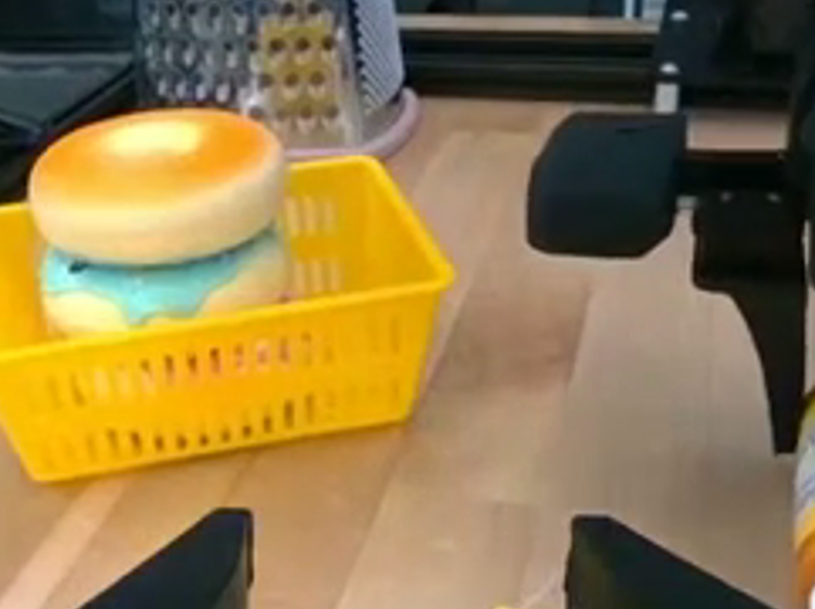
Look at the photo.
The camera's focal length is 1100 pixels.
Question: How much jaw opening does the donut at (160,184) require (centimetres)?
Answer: 7.8 cm.

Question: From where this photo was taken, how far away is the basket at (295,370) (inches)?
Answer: 13.4 in.

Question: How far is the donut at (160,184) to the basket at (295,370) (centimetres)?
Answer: 7.0 cm.

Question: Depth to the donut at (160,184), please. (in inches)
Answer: 12.9 in.

